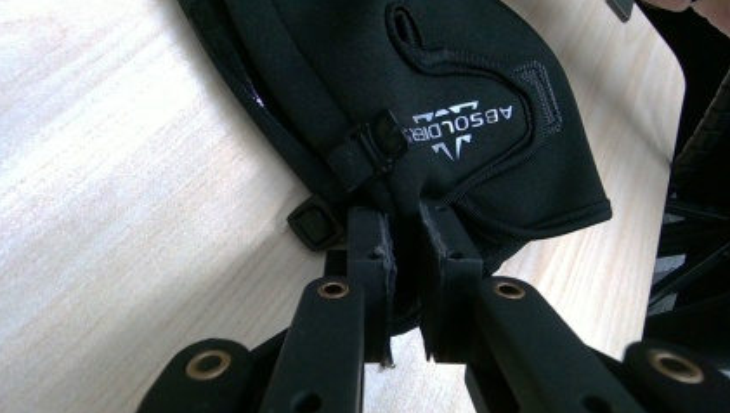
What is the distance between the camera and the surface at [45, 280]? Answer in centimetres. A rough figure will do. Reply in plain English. I'd say 8 cm.
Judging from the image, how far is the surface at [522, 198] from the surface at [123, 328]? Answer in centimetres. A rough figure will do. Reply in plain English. Roughly 11 cm.
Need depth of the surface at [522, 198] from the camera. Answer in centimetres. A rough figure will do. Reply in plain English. Depth: 11 cm.
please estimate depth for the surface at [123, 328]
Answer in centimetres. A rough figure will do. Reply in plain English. The depth is 8 cm.
